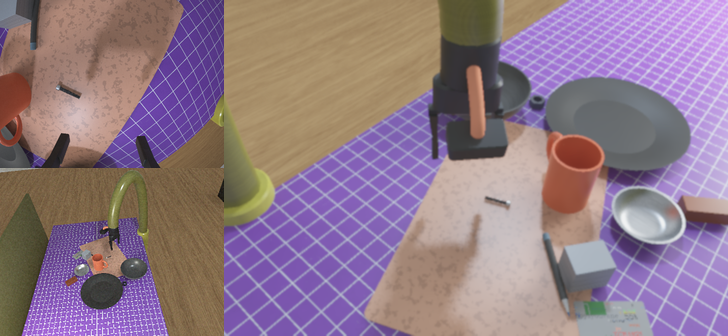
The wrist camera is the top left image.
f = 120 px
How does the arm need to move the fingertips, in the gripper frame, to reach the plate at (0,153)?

Left: 29.4 centimetres, down: 16.2 centimetres, forward: 6.1 centimetres.

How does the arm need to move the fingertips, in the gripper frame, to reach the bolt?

Left: 5.3 centimetres, up: 2.6 centimetres, forward: 6.8 centimetres.

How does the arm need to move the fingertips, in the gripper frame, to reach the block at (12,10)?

Left: 11.3 centimetres, up: 14.3 centimetres, forward: 2.9 centimetres.

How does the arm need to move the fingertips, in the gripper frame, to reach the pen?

Left: 10.0 centimetres, up: 13.5 centimetres, forward: 6.7 centimetres.

